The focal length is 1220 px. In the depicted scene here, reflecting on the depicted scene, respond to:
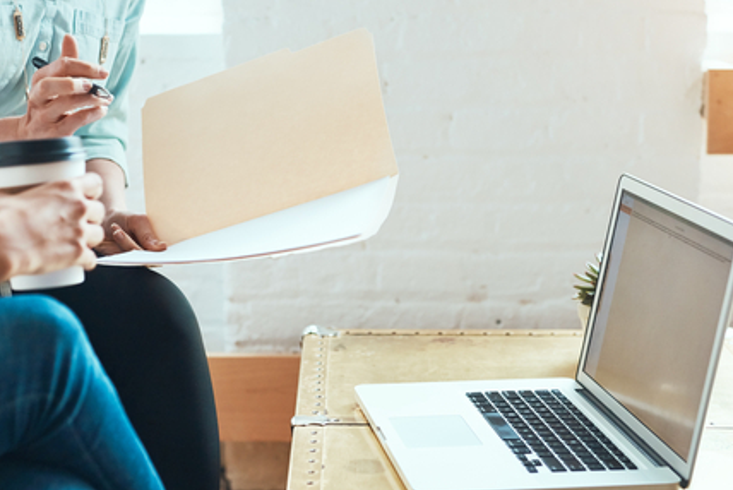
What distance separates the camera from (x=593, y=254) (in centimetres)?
237

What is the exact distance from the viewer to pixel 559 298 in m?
2.41

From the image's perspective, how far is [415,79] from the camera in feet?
7.56

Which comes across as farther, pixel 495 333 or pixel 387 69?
pixel 387 69

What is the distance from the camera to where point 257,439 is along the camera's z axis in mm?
2372

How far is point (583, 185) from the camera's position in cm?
235

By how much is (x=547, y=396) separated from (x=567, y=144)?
3.05 feet

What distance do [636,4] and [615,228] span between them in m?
0.89

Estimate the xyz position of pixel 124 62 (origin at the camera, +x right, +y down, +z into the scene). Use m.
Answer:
(-0.35, -0.26, 1.72)

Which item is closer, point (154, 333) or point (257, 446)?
point (154, 333)

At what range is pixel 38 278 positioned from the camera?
1111 millimetres

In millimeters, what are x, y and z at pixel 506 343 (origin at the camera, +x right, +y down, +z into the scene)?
(202, 142, 1807)

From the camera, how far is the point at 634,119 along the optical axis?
2.33 m

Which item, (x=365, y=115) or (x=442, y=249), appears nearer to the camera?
(x=365, y=115)

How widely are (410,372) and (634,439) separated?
0.39 metres

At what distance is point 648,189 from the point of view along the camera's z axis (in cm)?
143

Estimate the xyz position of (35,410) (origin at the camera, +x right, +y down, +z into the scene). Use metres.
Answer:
(-0.26, 0.13, 0.97)

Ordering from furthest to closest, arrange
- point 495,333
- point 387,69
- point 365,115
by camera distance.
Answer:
point 387,69
point 495,333
point 365,115

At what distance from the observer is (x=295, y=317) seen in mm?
2405

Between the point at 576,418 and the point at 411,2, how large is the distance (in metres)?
1.08

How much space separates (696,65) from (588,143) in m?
0.25

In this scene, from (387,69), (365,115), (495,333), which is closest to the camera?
(365,115)

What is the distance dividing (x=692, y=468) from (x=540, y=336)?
656 mm
